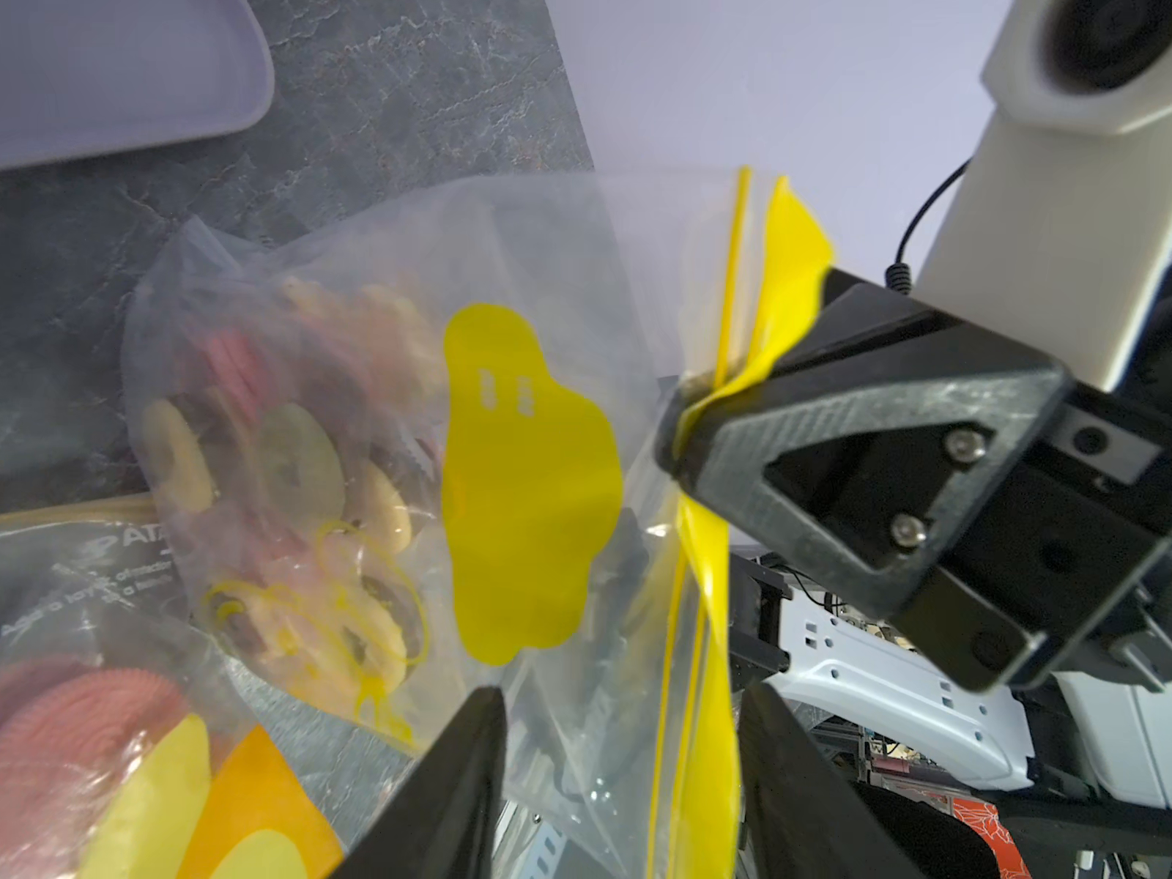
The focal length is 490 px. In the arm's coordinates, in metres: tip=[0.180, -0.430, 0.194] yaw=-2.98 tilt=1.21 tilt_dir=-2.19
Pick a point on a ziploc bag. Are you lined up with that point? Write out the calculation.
Ziploc bag: pixel (91, 761)
Spot straight below the gripper: (184, 652)
Gap right in the image ~ -0.032 m
Gap up in the image ~ -0.017 m
Image right, in the arm's axes = (cos(yaw), sin(yaw)) = (cos(-2.98), sin(-2.98)) = (-0.987, -0.161)
Image up, in the arm's axes = (-sin(yaw), cos(yaw)) = (0.161, -0.987)
Move = gap right * image right + gap up * image up = -0.032 * (-0.987, -0.161) + (-0.017) * (0.161, -0.987) = (0.029, 0.022) m
New position = tip + move = (0.180, -0.430) + (0.029, 0.022) = (0.209, -0.408) m
Distance to move = sqrt(0.029**2 + 0.022**2) = 0.036 m
Lined up (within 0.02 m)? 0.036 >= 0.02, so no
